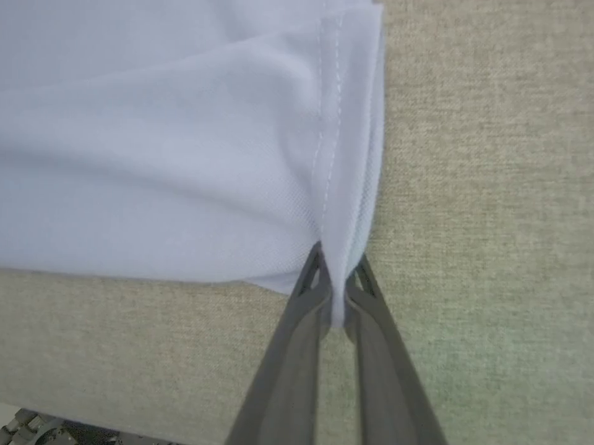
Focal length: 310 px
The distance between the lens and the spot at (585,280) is 7.9 centimetres.
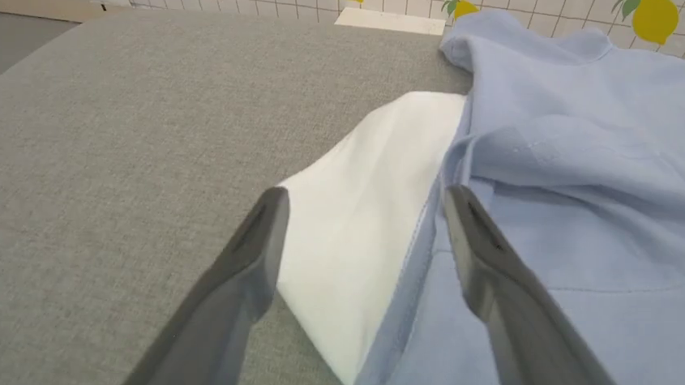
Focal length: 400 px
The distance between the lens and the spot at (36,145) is 25.0 centimetres.
